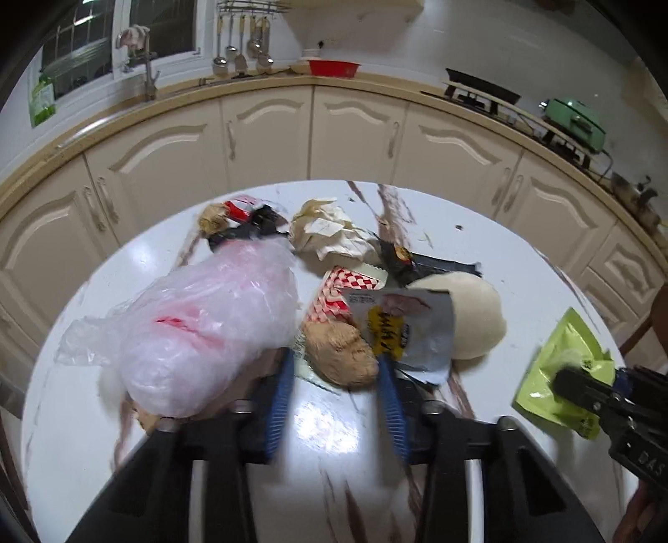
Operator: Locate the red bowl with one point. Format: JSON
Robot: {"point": [334, 67]}
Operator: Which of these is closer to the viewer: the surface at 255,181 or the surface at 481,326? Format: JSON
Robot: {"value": "surface at 481,326"}
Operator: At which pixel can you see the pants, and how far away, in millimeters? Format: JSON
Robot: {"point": null, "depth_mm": null}
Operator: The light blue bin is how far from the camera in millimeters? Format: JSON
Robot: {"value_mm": null}
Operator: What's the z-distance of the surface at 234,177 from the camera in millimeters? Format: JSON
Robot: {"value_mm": 835}
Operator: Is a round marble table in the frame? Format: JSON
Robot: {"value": true}
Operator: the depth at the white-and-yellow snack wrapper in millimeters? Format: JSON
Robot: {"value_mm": 126}
